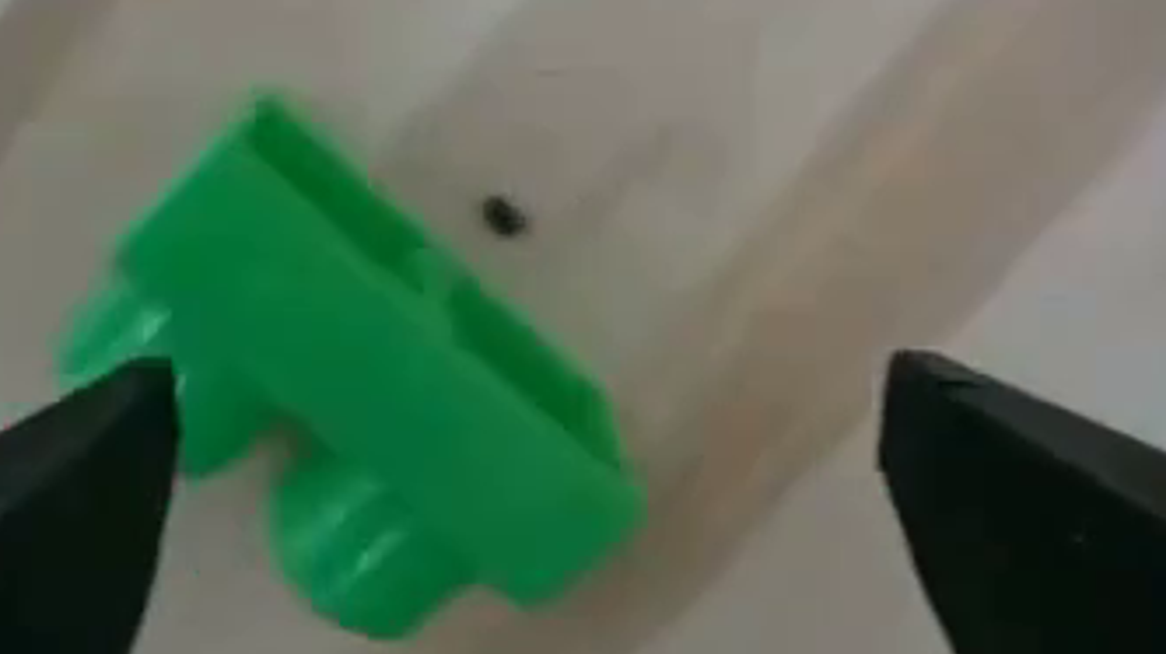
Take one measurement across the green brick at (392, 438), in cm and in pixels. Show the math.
Physical span ≈ 5.9 cm
Opposite edges: (147, 213), (559, 592)
Apparent span = √((559 - 147)² + (592 - 213)²) = 560 px
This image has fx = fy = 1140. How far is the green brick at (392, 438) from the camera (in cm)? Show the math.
Distance from the camera = focal length × physical span / apparent span = 1140 × 5.9 / 560 = 12.0 cm
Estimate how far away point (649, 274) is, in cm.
14.6
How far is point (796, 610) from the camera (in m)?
0.158
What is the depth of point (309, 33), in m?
0.137
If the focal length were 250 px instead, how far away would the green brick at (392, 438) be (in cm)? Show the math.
Distance from the camera = focal length × physical span / apparent span = 250 × 5.9 / 560 = 2.6 cm
